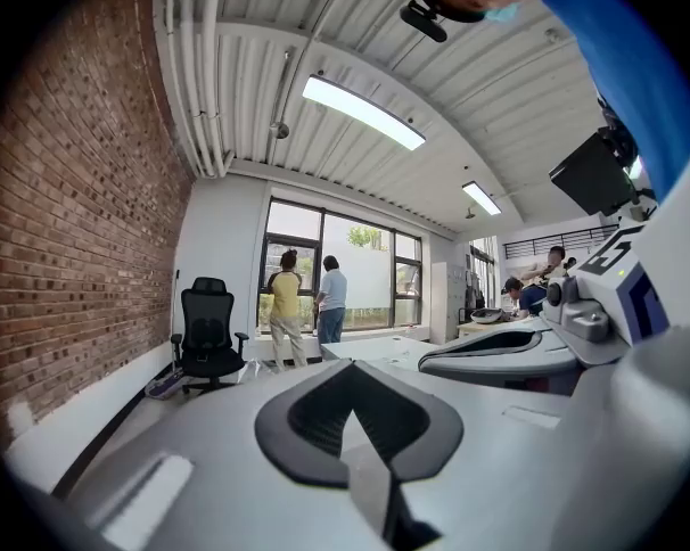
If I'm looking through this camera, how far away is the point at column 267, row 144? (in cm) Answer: I'd estimate 181.4cm.
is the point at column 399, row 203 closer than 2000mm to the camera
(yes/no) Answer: no
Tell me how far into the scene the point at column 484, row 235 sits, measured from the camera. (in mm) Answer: The camera is 3635mm from the point at column 484, row 235.
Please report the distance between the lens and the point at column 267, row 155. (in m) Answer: Roughly 2.024m from the viewpoint.
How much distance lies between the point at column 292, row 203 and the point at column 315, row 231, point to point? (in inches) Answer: approx 25.4in
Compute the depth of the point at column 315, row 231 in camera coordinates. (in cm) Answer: 295.9cm, roughly.
